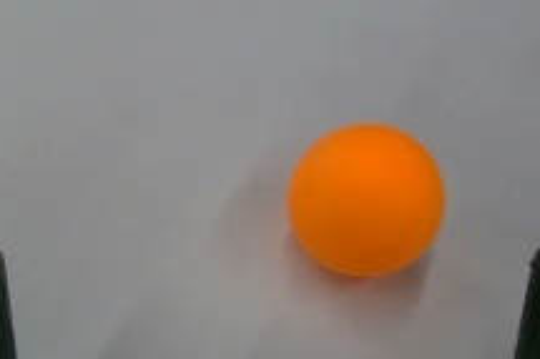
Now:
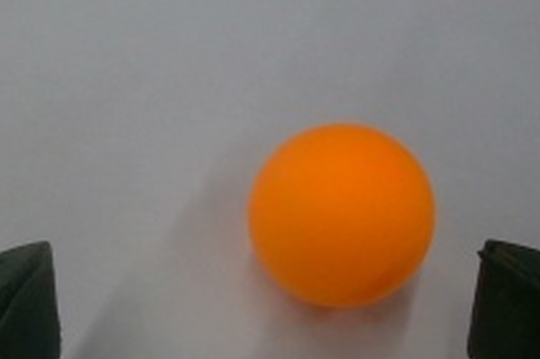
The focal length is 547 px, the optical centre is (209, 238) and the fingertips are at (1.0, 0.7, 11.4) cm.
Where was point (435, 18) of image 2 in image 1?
[452, 50]
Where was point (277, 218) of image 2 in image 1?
[314, 197]
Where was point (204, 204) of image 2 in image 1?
[246, 197]
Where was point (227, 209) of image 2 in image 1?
[266, 202]
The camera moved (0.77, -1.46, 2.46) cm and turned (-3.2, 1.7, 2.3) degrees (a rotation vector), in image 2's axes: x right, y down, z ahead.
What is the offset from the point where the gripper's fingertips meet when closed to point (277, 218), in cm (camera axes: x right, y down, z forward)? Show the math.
In image 1: (314, 197)
Lens distortion: small
With the camera's turn undone = (314, 197) rotated by (3.2, -1.7, -2.3) degrees = (295, 163)
Disparity in y = 163 - 218 = -55 px
Pixels from centre = 163 - 238 = -75 px
Depth = (focal length · move down - pixels from centre · move ahead) / disparity = (547 · (-1.46) - (-75) · 2.46) / (-55) = (-798.62 - (-184.5)) / (-55) = -614.12 / (-55) = 11.2 cm
Right of the camera = (x - centre x) · depth / focal length = (277 - 209) · 11.2 / 547 = 1.4 cm
Down from the camera = (y - centre y) · depth / focal length = (218 - 238) · 11.2 / 547 = -0.4 cm
Offset = (right, down, depth) - fingertips = (1.4, -0.4, 11.2) - (1.0, 0.7, 11.4) = (0.4, -1.1, -0.2) cm
Would the fingertips close on that exact spot? maybe
